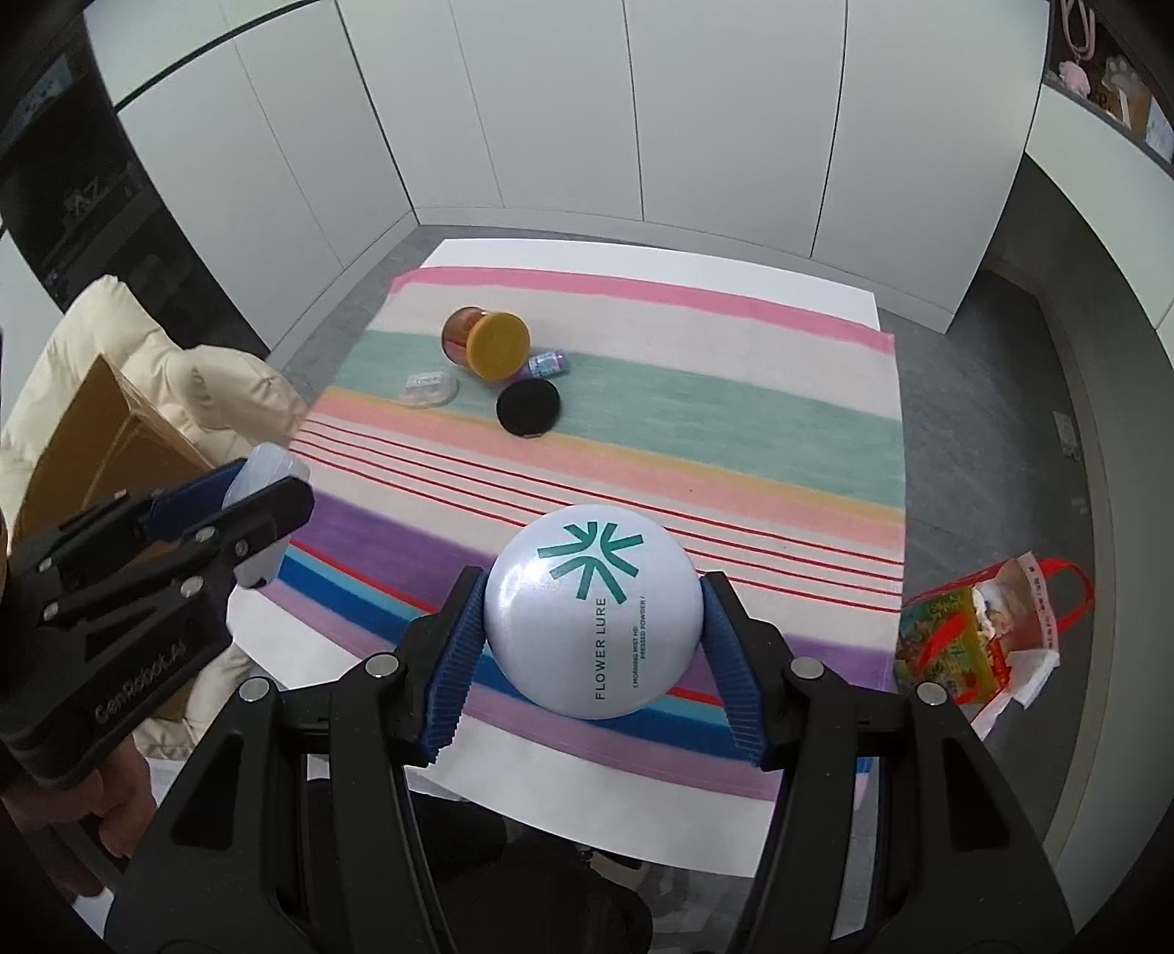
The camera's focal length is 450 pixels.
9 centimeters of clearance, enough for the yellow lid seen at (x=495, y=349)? Yes.
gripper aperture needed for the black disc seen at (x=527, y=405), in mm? 54 millimeters or so.
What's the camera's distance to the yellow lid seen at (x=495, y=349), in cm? Looks like 34.8 centimeters.
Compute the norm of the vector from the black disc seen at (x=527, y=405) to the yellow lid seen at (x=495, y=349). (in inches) They're about 2.1 inches apart.
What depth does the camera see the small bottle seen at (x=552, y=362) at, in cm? About 37.2 centimeters.
